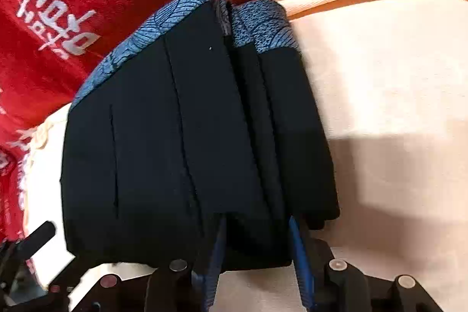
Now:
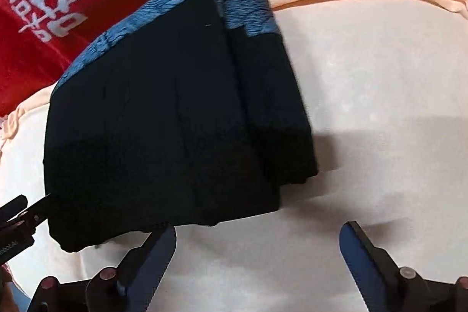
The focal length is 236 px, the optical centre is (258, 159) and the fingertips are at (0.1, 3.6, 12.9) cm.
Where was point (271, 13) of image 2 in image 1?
[285, 23]
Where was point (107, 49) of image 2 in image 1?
[113, 71]
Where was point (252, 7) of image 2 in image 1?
[261, 16]
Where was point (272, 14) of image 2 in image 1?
[286, 23]
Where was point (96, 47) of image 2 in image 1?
[103, 68]
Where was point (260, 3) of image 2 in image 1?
[271, 11]
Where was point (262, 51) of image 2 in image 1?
[272, 70]
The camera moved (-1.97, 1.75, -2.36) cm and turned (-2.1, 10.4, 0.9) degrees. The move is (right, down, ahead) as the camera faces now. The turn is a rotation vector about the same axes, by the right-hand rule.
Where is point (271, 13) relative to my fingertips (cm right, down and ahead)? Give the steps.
Same point in image 1: (285, 23)
Lens distortion: noticeable, but triangulation still works here
With the camera's turn undone = (285, 23) rotated by (2.1, -10.4, -0.9) degrees = (240, 12)
Shift in x = 240 − 271 = -31 px
Pixels from centre = 240 − 258 = -18 px
Depth = (focal length × move right − pixels from centre × move ahead) ÷ shift = (236 × (-1.97) − (-18) × (-2.36)) ÷ (-31) = (-464.92 − 42.48) ÷ (-31) = -507.4 ÷ (-31) = 16.4 cm
Right of the camera ≈ 1.1 cm
Down from the camera ≈ -11.8 cm
From the fingertips = (right, down, depth) − fingertips = (1.1, -11.8, 16.4) − (0.1, 3.6, 12.9) = (1.0, -15.4, 3.5) cm
Would the fingertips close on that exact spot? no
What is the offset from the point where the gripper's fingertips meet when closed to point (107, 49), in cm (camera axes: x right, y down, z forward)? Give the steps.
Same point in image 1: (113, 71)
Lens distortion: noticeable, but triangulation still works here
With the camera's turn undone = (113, 71) rotated by (2.1, -10.4, -0.9) degrees = (41, 50)
Shift in x = 41 − 107 = -66 px
Pixels from centre = 41 − 258 = -217 px
Depth = (focal length × move right − pixels from centre × move ahead) ÷ shift = (236 × (-1.97) − (-217) × (-2.36)) ÷ (-66) = (-464.92 − 512.12) ÷ (-66) = -977.04 ÷ (-66) = 14.8 cm
Right of the camera ≈ -12.3 cm
Down from the camera ≈ -9.0 cm
From the fingertips = (right, down, depth) − fingertips = (-12.3, -9.0, 14.8) − (0.1, 3.6, 12.9) = (-12.4, -12.6, 1.9) cm
Would the fingertips close on that exact spot? no
